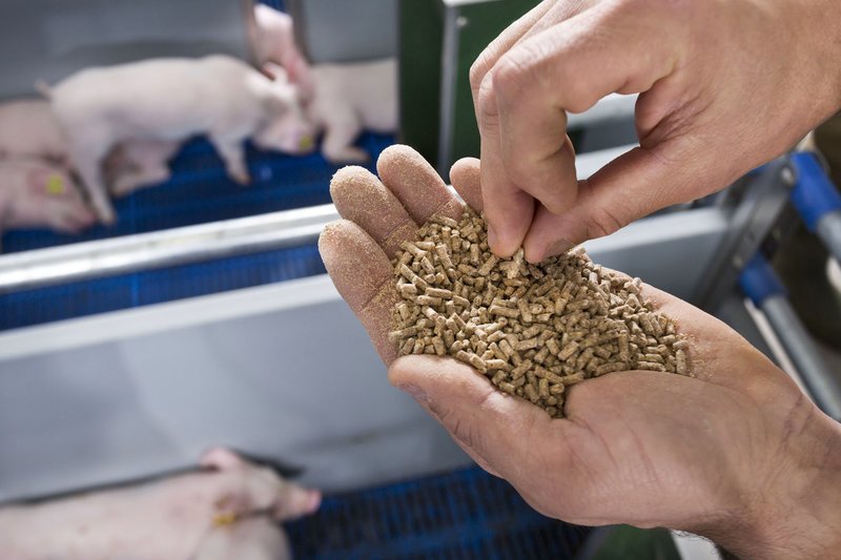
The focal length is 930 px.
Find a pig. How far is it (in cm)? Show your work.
Location: (175, 113)
Edge pixels: (59, 118), (301, 107)
Apparent span = √((301 − 59)² + (118 − 107)²) = 242 px
Physical span ≈ 42.0 cm
Distance = focal length × physical span / apparent span = 930 × 42.0 / 242 = 161.4 cm
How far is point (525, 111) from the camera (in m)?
0.805
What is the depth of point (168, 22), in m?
1.700
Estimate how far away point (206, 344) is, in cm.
110.6
